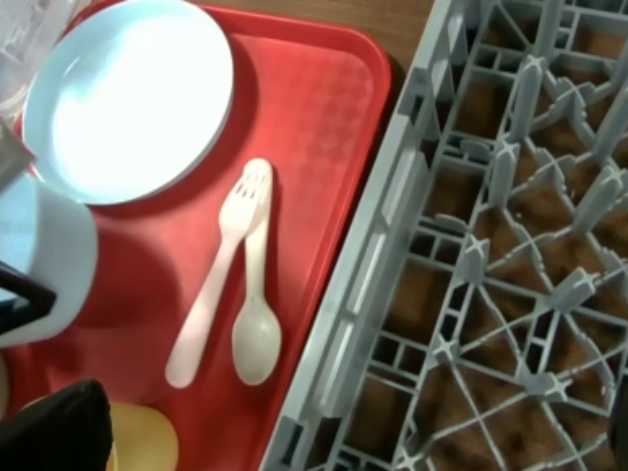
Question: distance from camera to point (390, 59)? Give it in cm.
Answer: 39.1

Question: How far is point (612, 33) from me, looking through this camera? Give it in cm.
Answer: 34.1

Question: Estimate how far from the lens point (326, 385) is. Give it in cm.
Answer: 27.4

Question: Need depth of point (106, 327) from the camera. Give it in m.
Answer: 0.395

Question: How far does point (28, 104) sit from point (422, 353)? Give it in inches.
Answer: 14.8

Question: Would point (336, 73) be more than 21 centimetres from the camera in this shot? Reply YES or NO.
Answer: YES.

